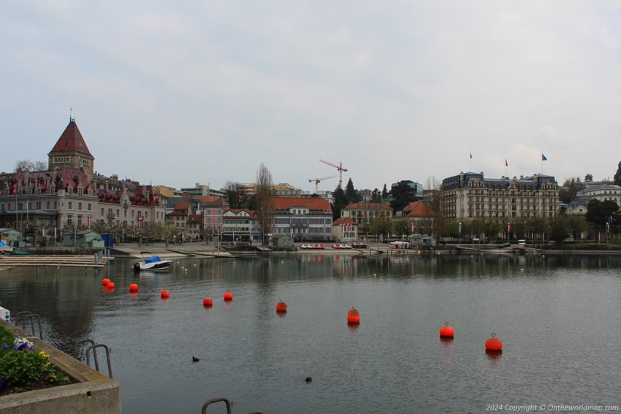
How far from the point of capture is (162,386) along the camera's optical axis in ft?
64.8

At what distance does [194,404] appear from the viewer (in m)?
18.0

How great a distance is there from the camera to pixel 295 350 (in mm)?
25312

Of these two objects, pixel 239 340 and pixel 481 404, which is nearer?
pixel 481 404

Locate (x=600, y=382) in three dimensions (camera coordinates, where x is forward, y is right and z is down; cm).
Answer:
(2083, 1271, 767)

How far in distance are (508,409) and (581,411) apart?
264 centimetres

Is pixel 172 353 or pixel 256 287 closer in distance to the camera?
pixel 172 353

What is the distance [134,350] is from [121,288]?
1009 inches

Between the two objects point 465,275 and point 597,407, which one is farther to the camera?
point 465,275

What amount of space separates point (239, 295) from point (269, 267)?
101ft

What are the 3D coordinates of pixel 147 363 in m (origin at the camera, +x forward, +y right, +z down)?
(22.73, -7.76, 7.47)

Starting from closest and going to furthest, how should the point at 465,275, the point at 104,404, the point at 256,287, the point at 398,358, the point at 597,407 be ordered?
the point at 104,404
the point at 597,407
the point at 398,358
the point at 256,287
the point at 465,275

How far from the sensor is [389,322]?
3269cm

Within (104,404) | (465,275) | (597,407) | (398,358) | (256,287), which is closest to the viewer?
(104,404)

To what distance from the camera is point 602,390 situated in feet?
65.3

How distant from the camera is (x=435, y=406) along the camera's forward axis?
18172mm

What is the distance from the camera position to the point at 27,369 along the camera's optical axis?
10.6 meters

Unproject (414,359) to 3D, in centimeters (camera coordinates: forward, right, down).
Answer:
(2397, 524, 769)

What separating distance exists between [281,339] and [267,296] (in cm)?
1651

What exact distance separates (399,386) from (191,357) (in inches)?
409

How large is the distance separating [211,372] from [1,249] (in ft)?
240

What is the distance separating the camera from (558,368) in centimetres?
2275

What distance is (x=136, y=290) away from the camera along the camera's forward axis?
46.2 meters
